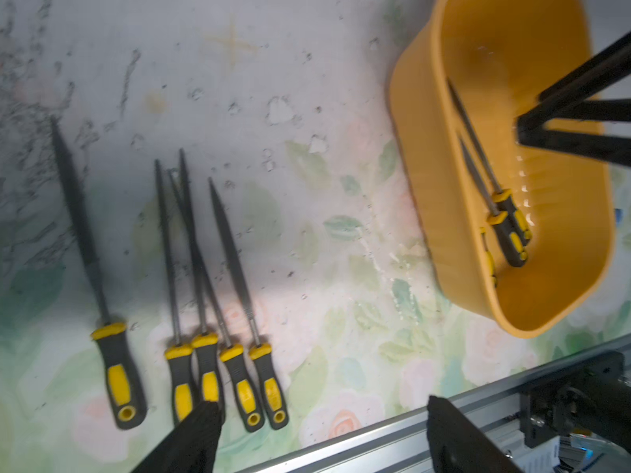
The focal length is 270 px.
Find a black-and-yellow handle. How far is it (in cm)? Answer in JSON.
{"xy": [122, 375], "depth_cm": 15.8}
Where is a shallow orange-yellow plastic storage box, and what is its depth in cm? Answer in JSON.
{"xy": [503, 46], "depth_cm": 24.1}
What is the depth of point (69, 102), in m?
0.15
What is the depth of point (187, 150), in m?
0.17
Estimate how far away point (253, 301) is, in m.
0.19
